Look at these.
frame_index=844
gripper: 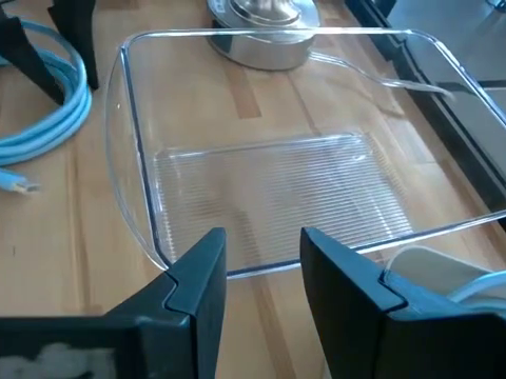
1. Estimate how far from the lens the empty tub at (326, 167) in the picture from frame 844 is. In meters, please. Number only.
0.307
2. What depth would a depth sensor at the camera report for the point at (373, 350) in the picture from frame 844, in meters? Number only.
0.067
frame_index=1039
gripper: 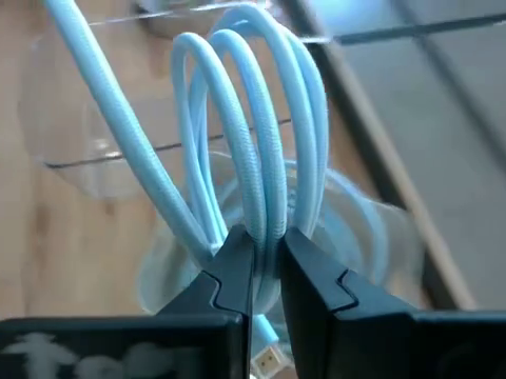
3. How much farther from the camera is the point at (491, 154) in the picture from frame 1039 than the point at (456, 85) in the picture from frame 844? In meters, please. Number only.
1.093
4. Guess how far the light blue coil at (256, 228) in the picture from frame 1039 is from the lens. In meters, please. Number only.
0.099
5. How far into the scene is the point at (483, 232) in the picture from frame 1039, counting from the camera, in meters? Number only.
1.313
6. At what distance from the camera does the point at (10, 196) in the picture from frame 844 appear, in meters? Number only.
0.233
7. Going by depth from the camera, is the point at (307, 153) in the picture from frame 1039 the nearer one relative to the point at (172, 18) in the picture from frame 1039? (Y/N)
Y
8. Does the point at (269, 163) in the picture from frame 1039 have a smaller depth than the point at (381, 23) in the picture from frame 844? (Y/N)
Y
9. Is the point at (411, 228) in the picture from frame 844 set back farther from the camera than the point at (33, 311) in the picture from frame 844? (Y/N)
Y
